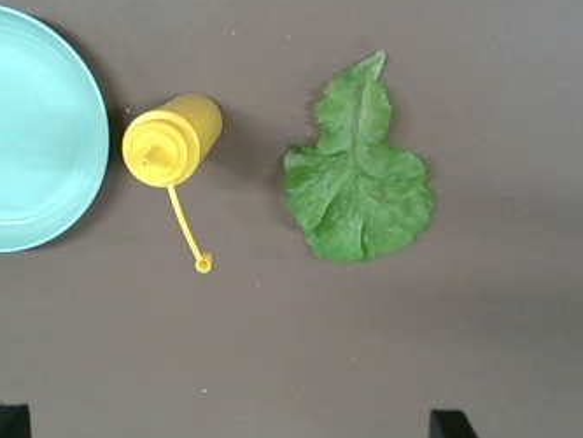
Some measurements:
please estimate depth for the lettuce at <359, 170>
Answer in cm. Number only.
54.4
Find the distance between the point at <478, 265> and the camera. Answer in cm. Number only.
57.7
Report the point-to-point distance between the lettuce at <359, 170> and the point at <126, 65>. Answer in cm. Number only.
20.4
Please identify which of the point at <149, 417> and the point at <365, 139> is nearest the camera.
point at <365, 139>
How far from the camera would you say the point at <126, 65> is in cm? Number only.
53.2
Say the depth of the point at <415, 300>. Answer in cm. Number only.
58.6
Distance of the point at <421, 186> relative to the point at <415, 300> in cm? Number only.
10.3
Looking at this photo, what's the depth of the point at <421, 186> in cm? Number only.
54.8
